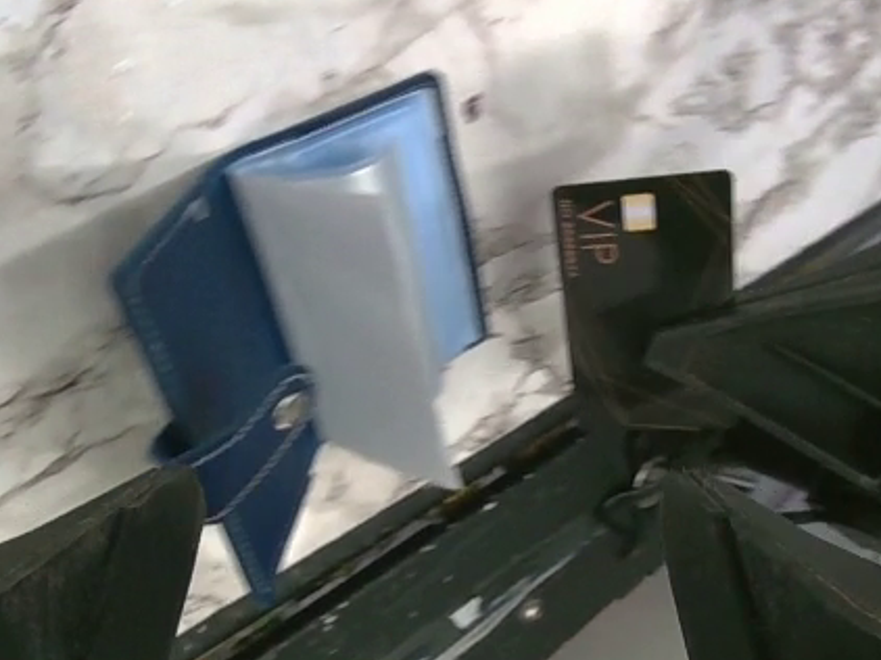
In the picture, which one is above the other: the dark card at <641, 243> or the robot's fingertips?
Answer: The dark card at <641, 243>
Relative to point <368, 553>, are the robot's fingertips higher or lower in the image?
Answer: Higher
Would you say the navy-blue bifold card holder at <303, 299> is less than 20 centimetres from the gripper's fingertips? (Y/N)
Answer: Y
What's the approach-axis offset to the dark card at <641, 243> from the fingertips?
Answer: 0.113 metres
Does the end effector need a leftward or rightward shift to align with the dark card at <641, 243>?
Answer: Right
